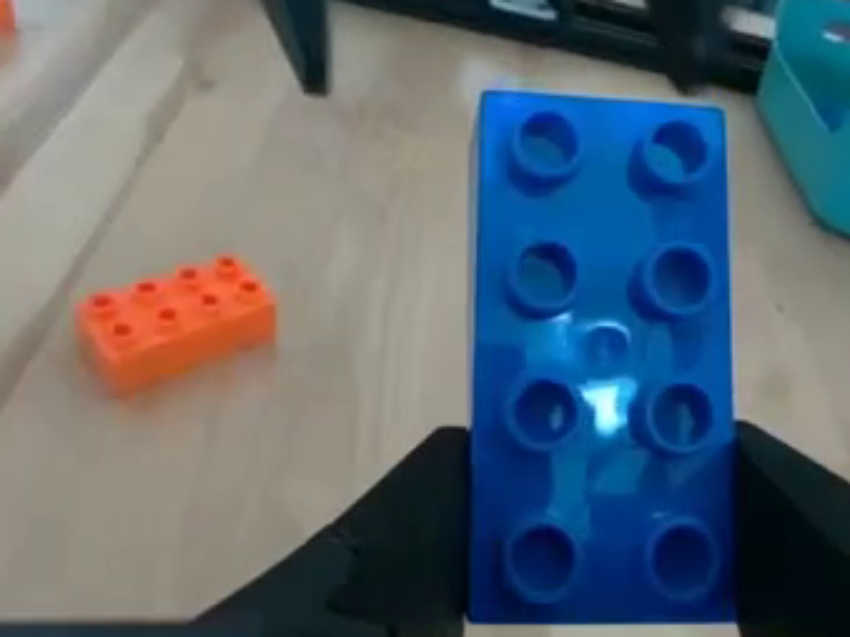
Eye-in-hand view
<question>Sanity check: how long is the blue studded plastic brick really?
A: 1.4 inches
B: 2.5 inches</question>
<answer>B</answer>
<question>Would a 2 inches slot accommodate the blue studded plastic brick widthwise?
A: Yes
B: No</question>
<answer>A</answer>
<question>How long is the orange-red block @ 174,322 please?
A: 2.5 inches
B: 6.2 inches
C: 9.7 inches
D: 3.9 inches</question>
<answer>A</answer>
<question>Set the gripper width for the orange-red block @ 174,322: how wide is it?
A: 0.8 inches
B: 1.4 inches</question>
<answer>B</answer>
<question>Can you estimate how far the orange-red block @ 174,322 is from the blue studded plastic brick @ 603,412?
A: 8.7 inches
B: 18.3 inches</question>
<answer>A</answer>
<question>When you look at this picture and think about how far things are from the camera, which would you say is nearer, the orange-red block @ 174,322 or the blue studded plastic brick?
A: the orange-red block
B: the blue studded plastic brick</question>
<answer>B</answer>
